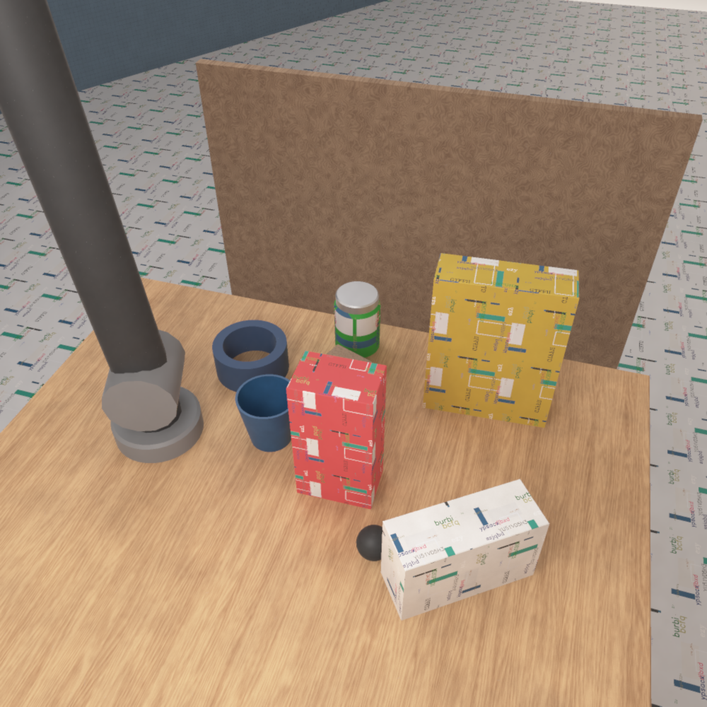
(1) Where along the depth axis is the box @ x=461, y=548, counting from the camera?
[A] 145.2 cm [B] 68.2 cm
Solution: B
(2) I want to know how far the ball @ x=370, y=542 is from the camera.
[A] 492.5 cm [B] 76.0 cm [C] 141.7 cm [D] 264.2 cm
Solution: B
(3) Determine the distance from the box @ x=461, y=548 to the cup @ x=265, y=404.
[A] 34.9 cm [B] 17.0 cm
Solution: A
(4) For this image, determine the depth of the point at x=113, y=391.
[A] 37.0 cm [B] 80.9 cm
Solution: B
